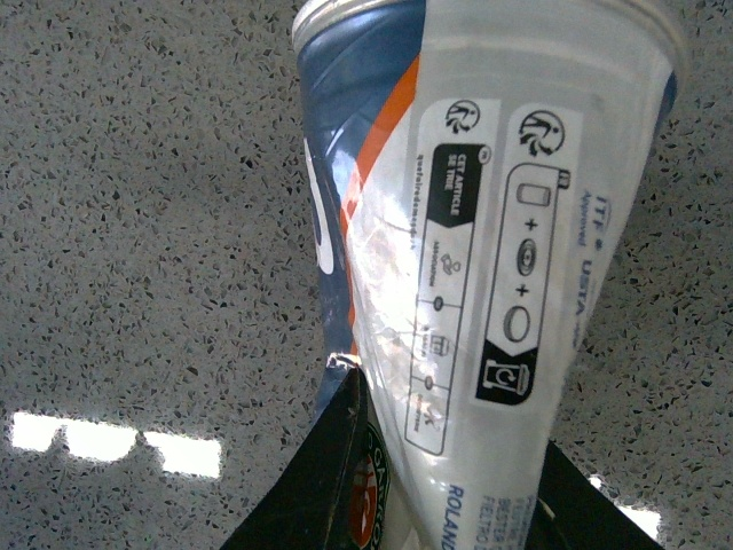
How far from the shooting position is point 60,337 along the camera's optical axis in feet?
0.536

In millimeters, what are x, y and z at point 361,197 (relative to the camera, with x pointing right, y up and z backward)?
(-1, 13, -70)

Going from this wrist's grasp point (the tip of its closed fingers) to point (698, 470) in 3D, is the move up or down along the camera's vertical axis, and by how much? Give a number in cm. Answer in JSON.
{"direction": "down", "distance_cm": 3.4}

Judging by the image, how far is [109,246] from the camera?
0.156 m

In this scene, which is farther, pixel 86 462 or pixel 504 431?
pixel 86 462

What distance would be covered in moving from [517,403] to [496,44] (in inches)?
1.87

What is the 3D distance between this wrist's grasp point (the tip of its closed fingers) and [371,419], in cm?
2.1

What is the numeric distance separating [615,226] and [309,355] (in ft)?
0.349

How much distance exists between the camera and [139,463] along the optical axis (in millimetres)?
164

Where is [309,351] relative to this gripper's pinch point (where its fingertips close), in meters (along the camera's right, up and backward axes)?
(-0.026, 0.000, -0.047)

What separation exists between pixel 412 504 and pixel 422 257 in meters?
0.036

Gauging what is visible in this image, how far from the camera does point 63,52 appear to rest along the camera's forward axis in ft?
0.501

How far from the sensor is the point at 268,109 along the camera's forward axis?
143mm

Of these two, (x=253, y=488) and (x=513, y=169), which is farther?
(x=253, y=488)

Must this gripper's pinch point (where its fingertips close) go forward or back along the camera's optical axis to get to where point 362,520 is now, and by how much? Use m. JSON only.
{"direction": "back", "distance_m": 0.022}

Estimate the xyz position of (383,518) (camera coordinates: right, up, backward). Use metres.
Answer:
(0.003, -0.042, -0.080)

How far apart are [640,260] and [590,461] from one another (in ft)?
0.206

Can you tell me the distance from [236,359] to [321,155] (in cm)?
9.6

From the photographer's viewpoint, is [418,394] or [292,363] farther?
[292,363]

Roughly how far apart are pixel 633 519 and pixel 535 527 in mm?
105

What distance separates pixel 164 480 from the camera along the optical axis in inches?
6.43

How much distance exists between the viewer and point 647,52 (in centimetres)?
6.2

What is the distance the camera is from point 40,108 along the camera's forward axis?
0.510 ft

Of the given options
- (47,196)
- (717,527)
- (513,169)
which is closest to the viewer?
(513,169)

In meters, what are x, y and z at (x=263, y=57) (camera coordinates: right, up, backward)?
(-0.032, 0.070, -0.142)

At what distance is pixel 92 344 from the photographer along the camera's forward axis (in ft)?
0.530

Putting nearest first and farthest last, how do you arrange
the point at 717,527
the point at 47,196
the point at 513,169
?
the point at 513,169
the point at 717,527
the point at 47,196
